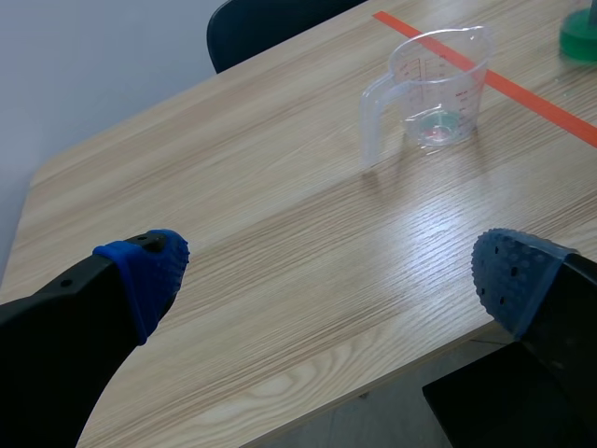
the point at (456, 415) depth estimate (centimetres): 43.4
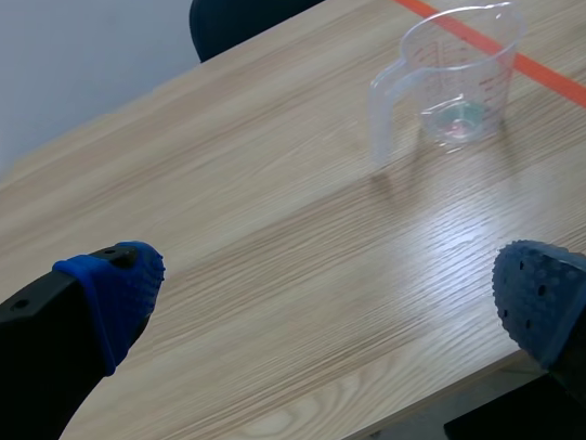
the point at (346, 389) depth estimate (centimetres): 28.0
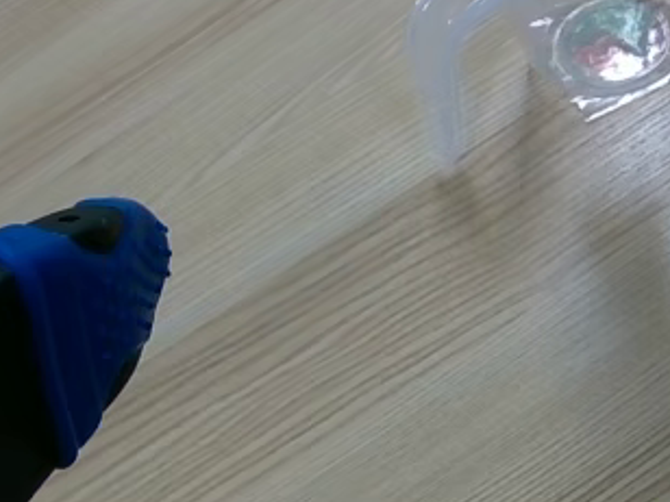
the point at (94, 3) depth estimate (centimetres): 53.7
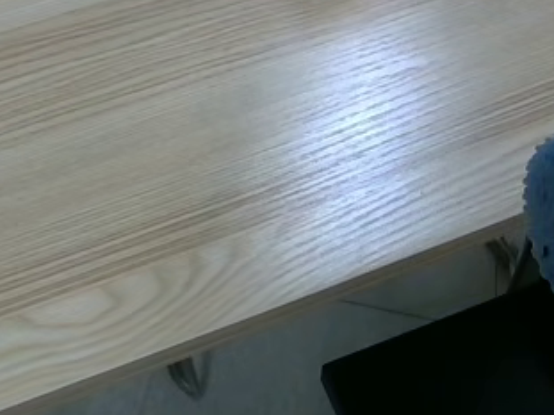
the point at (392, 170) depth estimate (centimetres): 31.6
